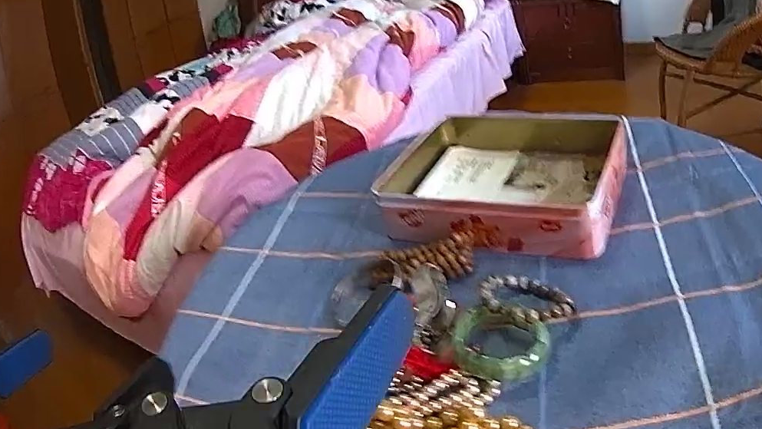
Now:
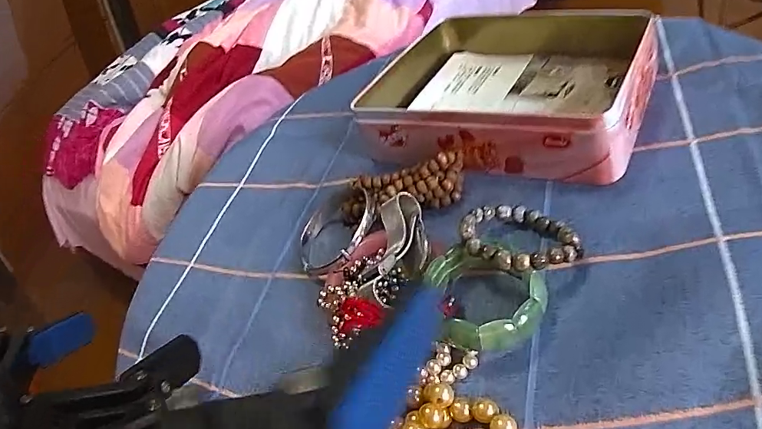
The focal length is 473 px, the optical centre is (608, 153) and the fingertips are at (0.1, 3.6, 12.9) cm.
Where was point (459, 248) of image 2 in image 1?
[479, 307]
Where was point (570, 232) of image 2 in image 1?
[564, 295]
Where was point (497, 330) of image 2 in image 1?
[516, 364]
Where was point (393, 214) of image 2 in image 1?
[423, 281]
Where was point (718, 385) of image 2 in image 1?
[683, 398]
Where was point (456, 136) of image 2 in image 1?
[468, 220]
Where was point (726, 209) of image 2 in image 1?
[684, 275]
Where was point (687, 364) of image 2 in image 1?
[659, 385]
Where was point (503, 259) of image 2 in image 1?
[517, 314]
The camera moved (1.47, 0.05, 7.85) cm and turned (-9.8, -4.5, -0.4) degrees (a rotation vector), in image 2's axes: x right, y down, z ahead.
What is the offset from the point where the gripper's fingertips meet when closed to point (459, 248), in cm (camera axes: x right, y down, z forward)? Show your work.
In image 1: (479, 307)
Lens distortion: small
Corrected for the turn = (479, 307) rotated by (9.8, 4.5, 0.4) degrees = (522, 219)
Parallax in x = 522 − 459 = 63 px
Pixels from centre = 522 − 608 = -86 px
Depth = (focal length × move right − pixels from centre × move ahead) ÷ parallax = (473 × 1.47 − (-86) × 7.85) ÷ 63 = (695.31 − (-675.1)) ÷ 63 = 1370.41 ÷ 63 = 21.8 cm
Right of the camera ≈ -7.2 cm
Down from the camera ≈ 4.6 cm
From the fingertips = (right, down, depth) − fingertips = (-7.2, 4.6, 21.8) − (0.1, 3.6, 12.9) = (-7.3, 1.0, 8.9) cm
Would the fingertips close on that exact spot? no
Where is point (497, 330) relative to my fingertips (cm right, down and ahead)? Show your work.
In image 1: (516, 364)
Lens distortion: significant, but it mostly cancels in the depth
Corrected for the turn = (516, 364) rotated by (9.8, 4.5, 0.4) degrees = (557, 271)
Parallax in x = 557 − 497 = 60 px
Pixels from centre = 557 − 608 = -51 px
Depth = (focal length × move right − pixels from centre × move ahead) ÷ parallax = (473 × 1.47 − (-51) × 7.85) ÷ 60 = (695.31 − (-400.35)) ÷ 60 = 1095.66 ÷ 60 = 18.3 cm
Right of the camera ≈ -4.6 cm
Down from the camera ≈ 7.4 cm
From the fingertips = (right, down, depth) − fingertips = (-4.6, 7.4, 18.3) − (0.1, 3.6, 12.9) = (-4.7, 3.8, 5.4) cm
Would the fingertips close on that exact spot? no
